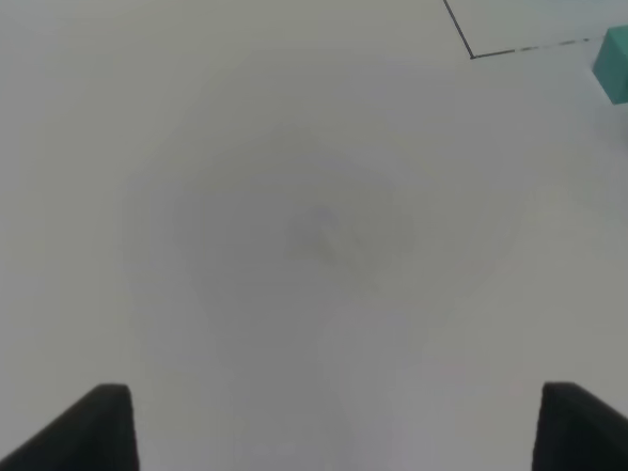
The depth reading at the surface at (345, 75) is 0.514 m.
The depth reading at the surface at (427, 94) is 0.496 m.
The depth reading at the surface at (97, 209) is 0.449 m.
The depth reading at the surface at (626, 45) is 0.469 m.
